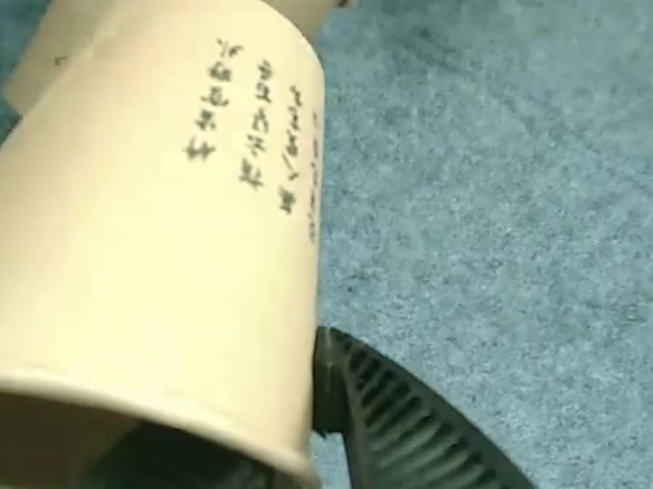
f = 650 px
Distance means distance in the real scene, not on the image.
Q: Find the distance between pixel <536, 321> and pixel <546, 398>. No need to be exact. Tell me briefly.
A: From pixel <536, 321> to pixel <546, 398> it is 4 cm.
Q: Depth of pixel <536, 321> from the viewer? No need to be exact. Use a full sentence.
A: From the look of it, pixel <536, 321> is 29 cm from the camera.
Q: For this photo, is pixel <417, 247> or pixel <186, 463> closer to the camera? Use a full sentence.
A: Of the two, pixel <417, 247> and pixel <186, 463>, the one nearest the camera is pixel <186, 463>.
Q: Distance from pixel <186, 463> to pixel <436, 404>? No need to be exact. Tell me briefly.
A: As the crow flies, pixel <436, 404> to pixel <186, 463> is 4 cm.
